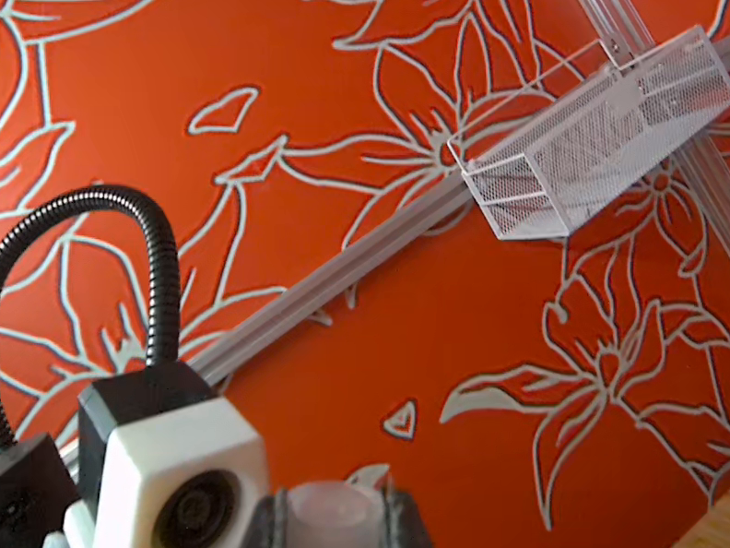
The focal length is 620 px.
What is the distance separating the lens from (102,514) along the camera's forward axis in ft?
0.469

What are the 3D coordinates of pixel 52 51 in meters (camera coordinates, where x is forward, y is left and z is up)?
(0.605, 0.328, 0.218)

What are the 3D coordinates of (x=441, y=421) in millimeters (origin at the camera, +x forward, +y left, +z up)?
(717, -81, -144)

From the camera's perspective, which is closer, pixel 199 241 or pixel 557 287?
pixel 199 241

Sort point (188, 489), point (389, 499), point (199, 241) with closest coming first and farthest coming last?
1. point (389, 499)
2. point (188, 489)
3. point (199, 241)

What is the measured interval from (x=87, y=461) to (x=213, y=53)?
22.43 inches

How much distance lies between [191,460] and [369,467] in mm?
580

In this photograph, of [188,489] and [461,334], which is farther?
[461,334]

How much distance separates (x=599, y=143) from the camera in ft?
2.008

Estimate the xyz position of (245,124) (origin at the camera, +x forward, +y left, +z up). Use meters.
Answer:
(0.659, 0.132, 0.156)

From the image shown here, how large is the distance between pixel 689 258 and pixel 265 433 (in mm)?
560

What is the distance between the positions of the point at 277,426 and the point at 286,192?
0.229 meters

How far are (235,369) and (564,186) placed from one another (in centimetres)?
36.5

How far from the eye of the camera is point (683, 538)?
729 mm

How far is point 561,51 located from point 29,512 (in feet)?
2.440

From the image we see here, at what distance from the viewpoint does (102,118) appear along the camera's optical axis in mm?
619

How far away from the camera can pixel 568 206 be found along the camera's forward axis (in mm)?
593

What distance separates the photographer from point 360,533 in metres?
0.087

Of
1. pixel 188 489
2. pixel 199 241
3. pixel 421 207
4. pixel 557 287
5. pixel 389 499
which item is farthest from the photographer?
pixel 557 287

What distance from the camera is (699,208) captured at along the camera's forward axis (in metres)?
0.815

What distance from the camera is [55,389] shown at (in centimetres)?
61.2

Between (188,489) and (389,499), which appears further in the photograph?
(188,489)

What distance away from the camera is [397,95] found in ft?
2.319
